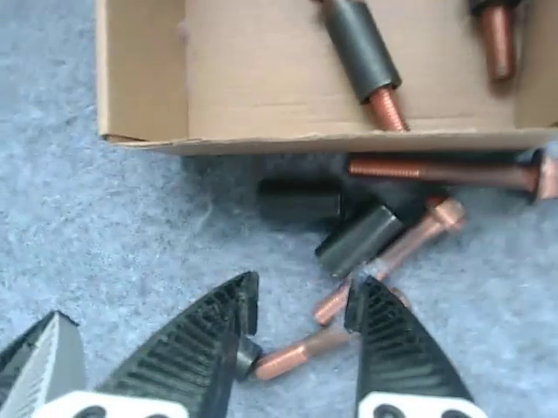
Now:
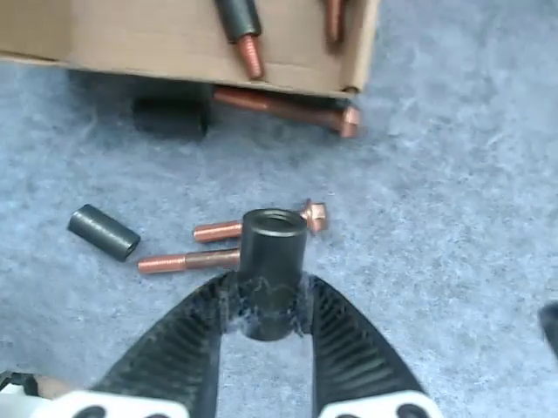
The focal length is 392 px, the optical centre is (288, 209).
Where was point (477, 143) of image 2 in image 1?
out of view
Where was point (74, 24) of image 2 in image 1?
[192, 109]
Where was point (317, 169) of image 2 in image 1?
[500, 249]
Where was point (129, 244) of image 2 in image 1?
[250, 359]
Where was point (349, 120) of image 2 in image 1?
[548, 173]
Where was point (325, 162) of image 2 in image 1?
[511, 238]
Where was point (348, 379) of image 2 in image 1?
on the gripper
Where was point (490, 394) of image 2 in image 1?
out of view
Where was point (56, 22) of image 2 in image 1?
[174, 107]
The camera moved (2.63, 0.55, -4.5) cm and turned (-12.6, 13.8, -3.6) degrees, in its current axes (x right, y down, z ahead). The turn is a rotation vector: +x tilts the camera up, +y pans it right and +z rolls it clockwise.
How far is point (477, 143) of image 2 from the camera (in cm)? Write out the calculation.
Same point in image 1: out of view, so can't triangulate
Depth ~ 20.0 cm
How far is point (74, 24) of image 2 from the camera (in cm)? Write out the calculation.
Same point in image 1: (192, 109)
Lens distortion: small
Without the rotation = (192, 109) rotated by (12.6, -13.8, 3.6) degrees = (79, -17)
Parallax in y = -17 - 24 = -41 px
Pixels from centre = -17 - 209 = -226 px
Depth = (focal length * move down - pixels from centre * move ahead) / parallax = (392 * 0.55 - (-226) * (-4.5)) / (-41) = (215.6 - 1017) / (-41) = -801.4 / (-41) = 19.5 cm
